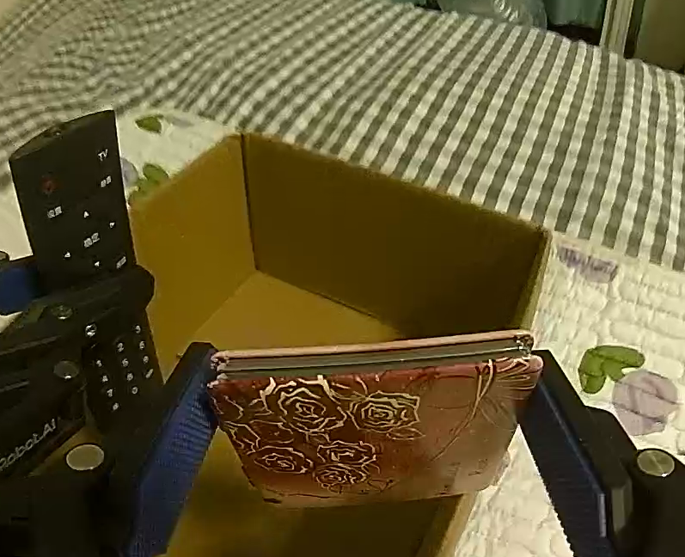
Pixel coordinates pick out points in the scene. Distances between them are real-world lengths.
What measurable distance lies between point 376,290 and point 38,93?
384 mm

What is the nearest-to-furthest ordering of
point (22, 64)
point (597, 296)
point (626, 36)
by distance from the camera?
point (597, 296), point (22, 64), point (626, 36)

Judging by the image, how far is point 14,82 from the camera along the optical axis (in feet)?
1.705

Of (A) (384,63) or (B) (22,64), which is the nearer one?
(A) (384,63)

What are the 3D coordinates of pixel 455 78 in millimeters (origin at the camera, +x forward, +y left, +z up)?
(446, -102, 179)

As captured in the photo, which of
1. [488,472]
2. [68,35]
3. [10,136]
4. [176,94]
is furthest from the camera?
[68,35]

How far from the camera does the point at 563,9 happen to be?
186.2 cm

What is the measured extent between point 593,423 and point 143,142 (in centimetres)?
43.1

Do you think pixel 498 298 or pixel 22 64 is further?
pixel 22 64

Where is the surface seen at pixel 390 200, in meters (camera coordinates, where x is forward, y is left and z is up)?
(0.272, -0.025, 0.040)

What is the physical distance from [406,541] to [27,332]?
19.9 centimetres

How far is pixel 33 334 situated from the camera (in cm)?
12.9

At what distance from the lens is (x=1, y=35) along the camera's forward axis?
2.257ft

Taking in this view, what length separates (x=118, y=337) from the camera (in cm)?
17.8

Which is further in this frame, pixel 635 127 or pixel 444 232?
pixel 635 127

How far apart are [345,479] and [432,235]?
166 mm

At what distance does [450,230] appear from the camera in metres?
0.264

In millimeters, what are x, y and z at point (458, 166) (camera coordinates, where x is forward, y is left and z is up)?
(392, -88, 85)

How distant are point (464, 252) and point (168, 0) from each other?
23.87 inches

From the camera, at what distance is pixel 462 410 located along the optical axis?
0.110 metres

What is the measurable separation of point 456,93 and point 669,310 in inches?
10.02

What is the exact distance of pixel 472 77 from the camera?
443 millimetres

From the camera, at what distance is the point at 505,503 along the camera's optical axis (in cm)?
25.5
